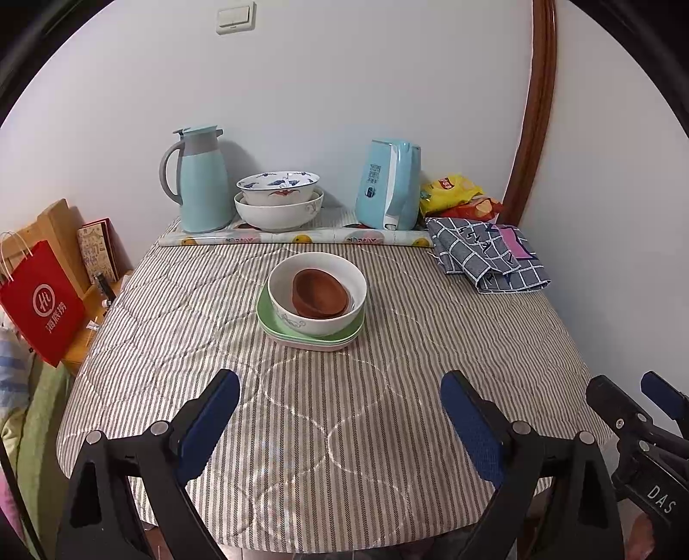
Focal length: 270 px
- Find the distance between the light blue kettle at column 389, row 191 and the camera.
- 49.6 centimeters
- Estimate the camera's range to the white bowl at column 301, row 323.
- 29.3 centimeters
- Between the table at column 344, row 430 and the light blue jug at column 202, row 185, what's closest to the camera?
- the table
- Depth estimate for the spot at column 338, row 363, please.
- 32.9 centimeters
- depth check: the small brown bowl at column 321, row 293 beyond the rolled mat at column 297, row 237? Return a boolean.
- false
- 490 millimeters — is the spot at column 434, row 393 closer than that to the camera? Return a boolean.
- true
